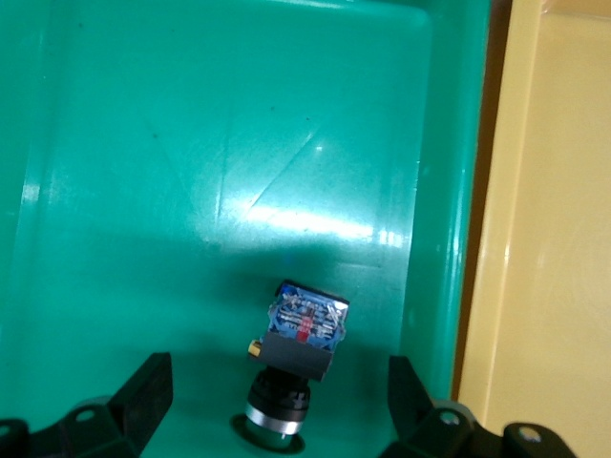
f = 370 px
To point straight at the green button at (304, 329), the robot's hand shifts in its camera picture up.
To face the green tray at (191, 143) head-on, the hand should translate 5.3 centimeters to the left and 10.2 centimeters up.
The green button at (304, 329) is at a depth of 17.4 centimeters.
Projected onto the approach axis, the distance from the fingertips to the green tray at (191, 143) comes to 5.1 centimeters.
The off-center distance of the green button at (304, 329) from the gripper centerline is 0.9 centimeters to the right.
